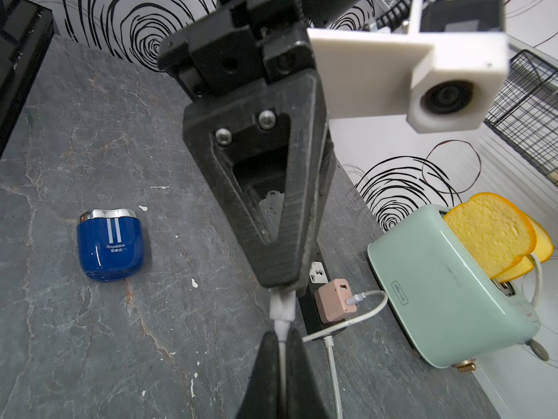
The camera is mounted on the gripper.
(1) How far off is the black power strip seen at <314, 322> from the dark-blue electric shaver seen at <110, 247>?
Solution: roughly 253mm
(2) Could you work out the distance between point <236, 231> and the pink adapter seen at <333, 299>?
Solution: roughly 239mm
(3) Distance between point <80, 103> and point <141, 191> please
Solution: roughly 177mm
(4) What's the spatial distance between point <442, 61> and point <299, 399>?
Solution: roughly 119mm
(5) Can you see whether the dark-blue electric shaver seen at <110, 247> or the black power strip seen at <314, 322> is farther from the camera?
Solution: the black power strip
(6) Based on this photo, what's the distance between point <459, 382> and point <458, 324>?
Solution: roughly 166mm
(7) I need to know: is point <442, 61> over 200mm from the camera? Reply YES or NO.
Solution: NO
(8) Depth check: is point <459, 382> in front of the pink adapter seen at <333, 299> from the camera's point of view? Reply YES or NO.
Solution: NO
